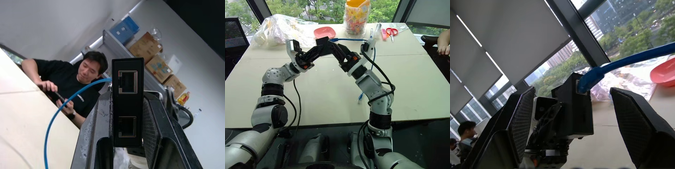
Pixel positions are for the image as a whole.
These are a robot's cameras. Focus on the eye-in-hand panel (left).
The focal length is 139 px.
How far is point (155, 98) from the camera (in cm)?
8.2
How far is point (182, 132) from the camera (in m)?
0.06
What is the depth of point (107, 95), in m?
0.09
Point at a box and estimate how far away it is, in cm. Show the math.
Pixel: (127, 101)
Endpoints: (127, 58), (127, 146)
Span in the image = 146 - 58 = 88 px
Real span: about 5.7 cm
Depth = focal length * real span / span in the image = 139 * 5.7 / 88 = 9.0 cm
